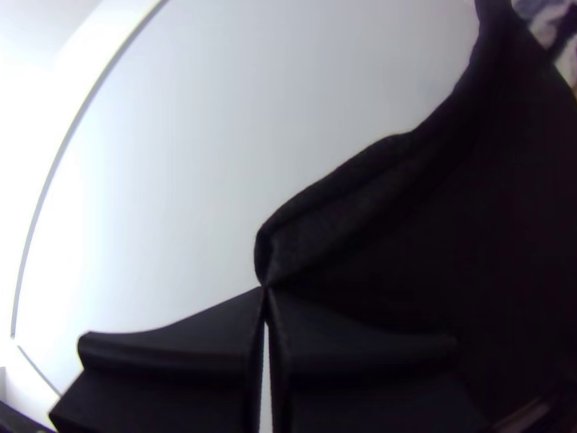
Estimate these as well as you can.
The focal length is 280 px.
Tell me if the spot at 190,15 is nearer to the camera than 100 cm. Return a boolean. True
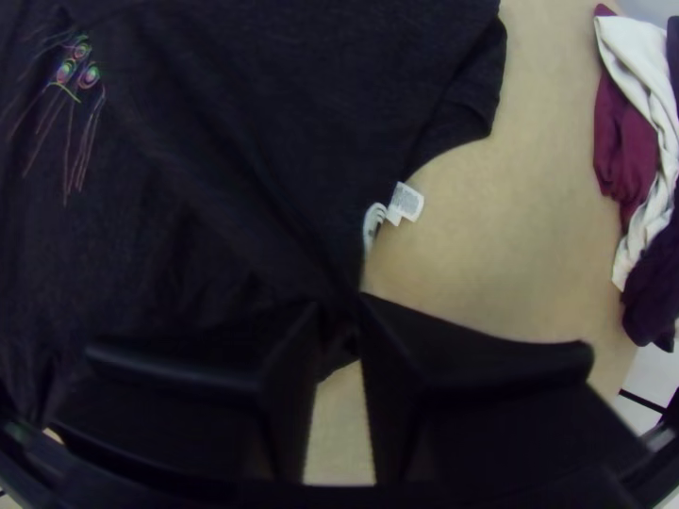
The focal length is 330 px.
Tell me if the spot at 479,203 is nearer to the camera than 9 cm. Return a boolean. False
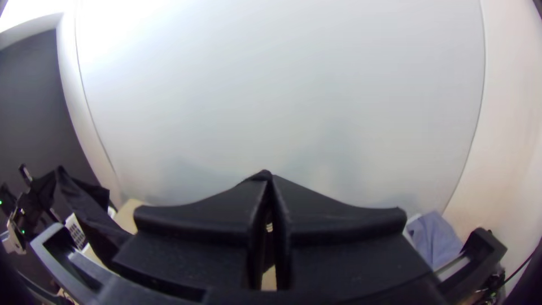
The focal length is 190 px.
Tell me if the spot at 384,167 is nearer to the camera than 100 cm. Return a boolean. True
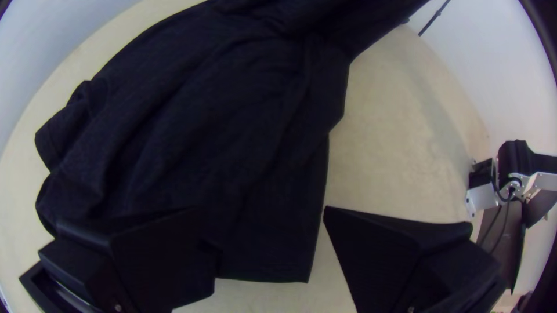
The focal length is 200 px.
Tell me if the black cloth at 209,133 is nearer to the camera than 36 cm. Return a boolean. True
